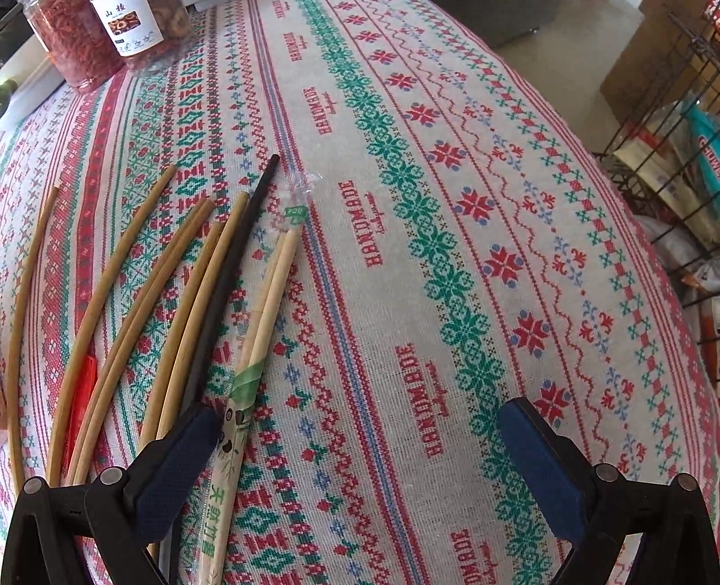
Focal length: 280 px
Pixel [416, 168] appears at a camera distance of 13cm.
Relative to the camera, pixel [554, 60] sits at a depth of 65cm.
The distance from the camera to pixel [421, 380] is 11cm.
From pixel [555, 104] to pixel [362, 366] it is 83cm.
The estimated depth of pixel [371, 95] from the camera is 15cm.
From the viewpoint, pixel [555, 104] is farther than pixel [602, 288] by approximately 47cm.
Seen from the camera, pixel [362, 366] lies at a depth of 11cm.
In the real scene, pixel [602, 288] and pixel [554, 60] are separated by 99cm, point to point.
